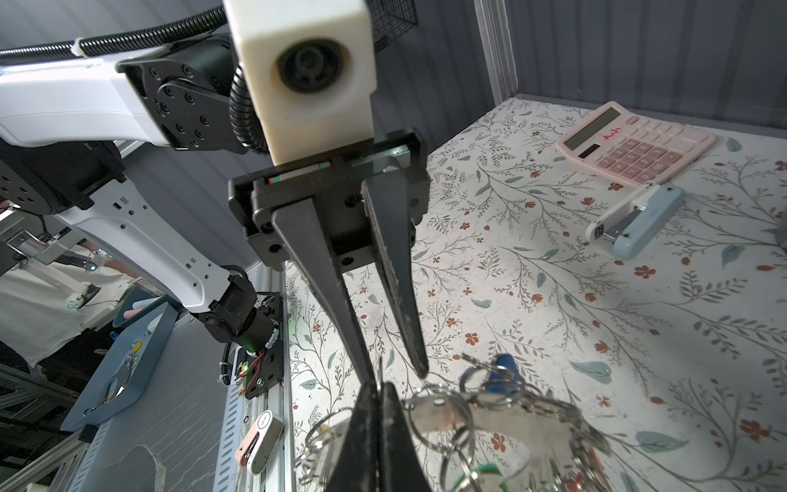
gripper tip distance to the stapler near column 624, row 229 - 36 centimetres
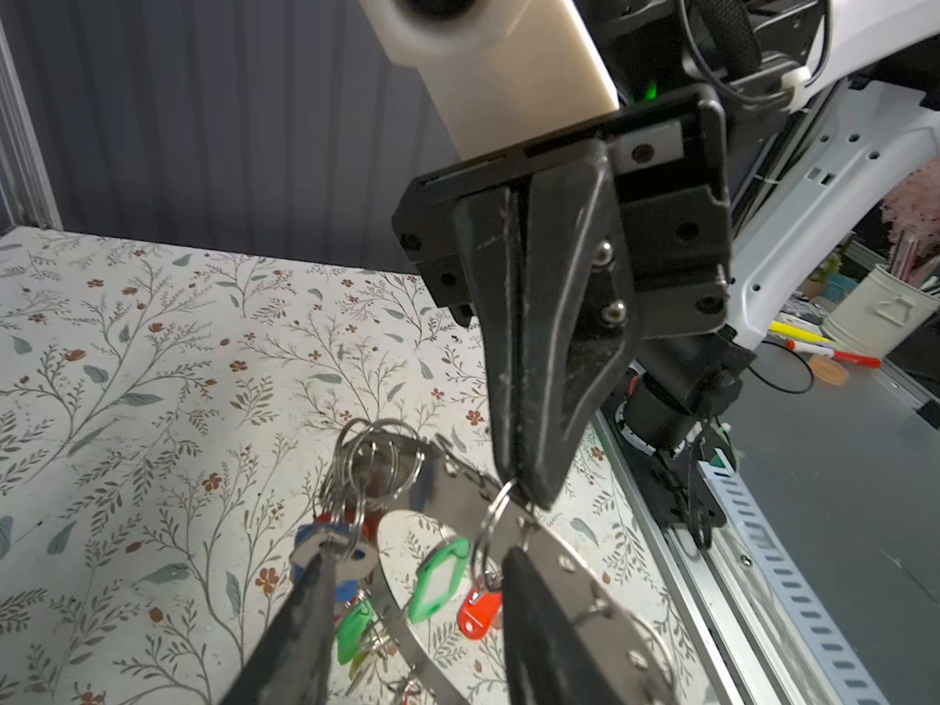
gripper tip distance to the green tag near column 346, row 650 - 9 centimetres
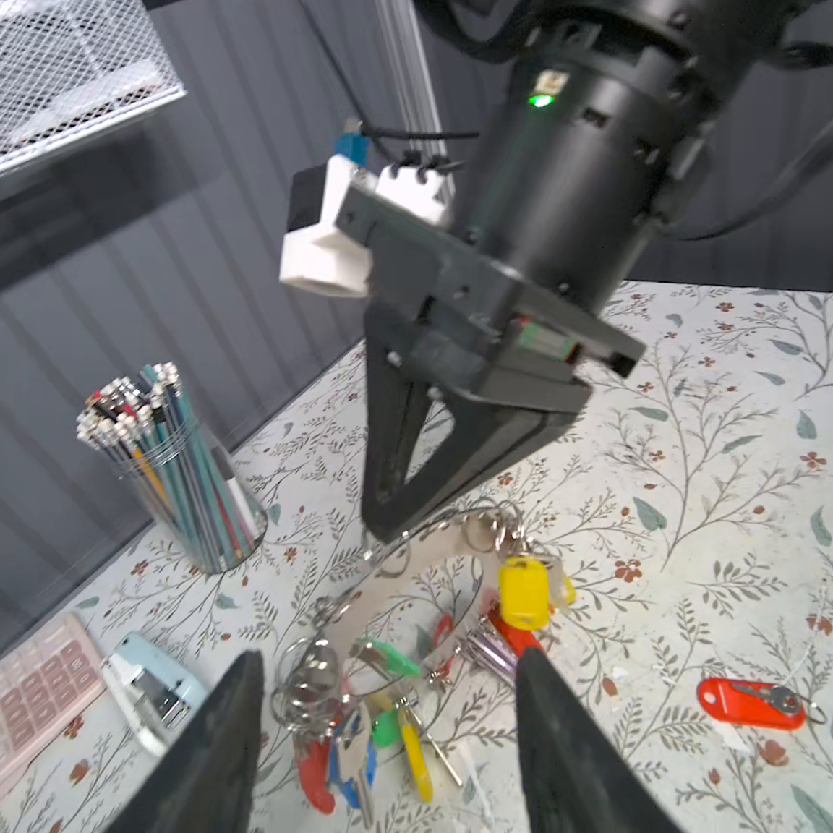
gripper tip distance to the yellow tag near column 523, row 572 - 15 centimetres
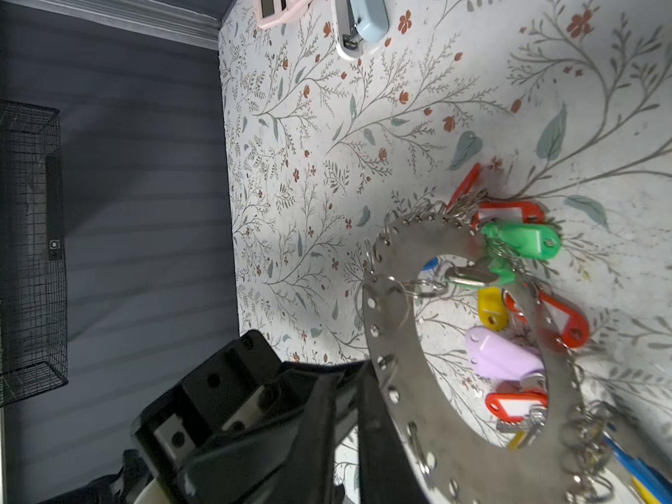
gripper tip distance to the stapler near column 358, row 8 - 30 centimetres
